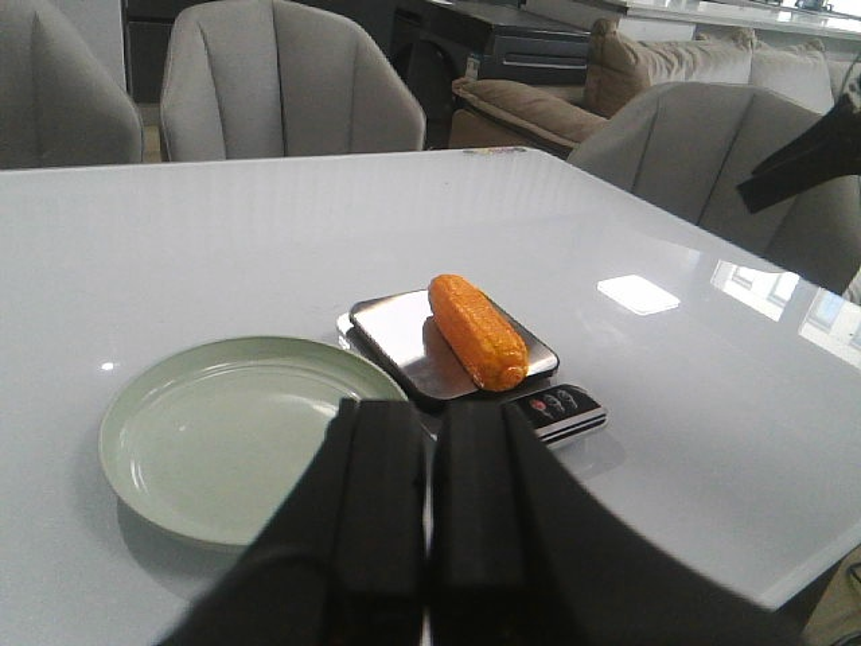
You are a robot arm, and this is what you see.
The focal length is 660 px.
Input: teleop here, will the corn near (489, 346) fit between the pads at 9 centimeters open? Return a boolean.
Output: True
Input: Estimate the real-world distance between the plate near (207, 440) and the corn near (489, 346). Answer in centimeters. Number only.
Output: 20
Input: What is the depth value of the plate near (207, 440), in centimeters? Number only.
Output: 44
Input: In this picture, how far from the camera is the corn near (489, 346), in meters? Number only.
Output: 0.47
